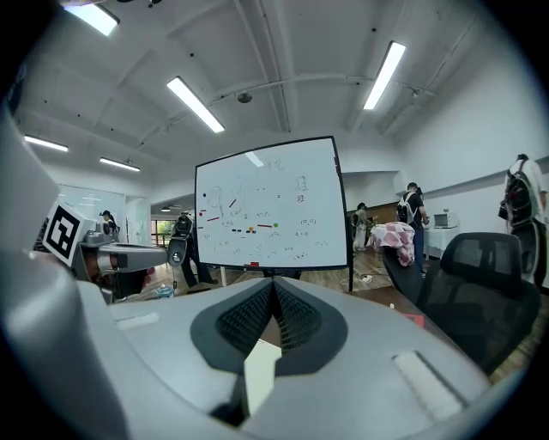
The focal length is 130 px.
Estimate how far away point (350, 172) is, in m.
2.740
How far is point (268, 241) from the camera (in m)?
0.896
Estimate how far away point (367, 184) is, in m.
3.277
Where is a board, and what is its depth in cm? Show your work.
Position in the image: (269, 206)
Endpoints: (265, 147), (274, 268)
Size in pixels = sqrt((274 - 265)**2 + (268 - 147)**2) = 121 px
Physical size ~ 89.9 cm
Distance = focal length * physical size / size in pixels = 130 * 89.9 / 121 = 96.6 cm
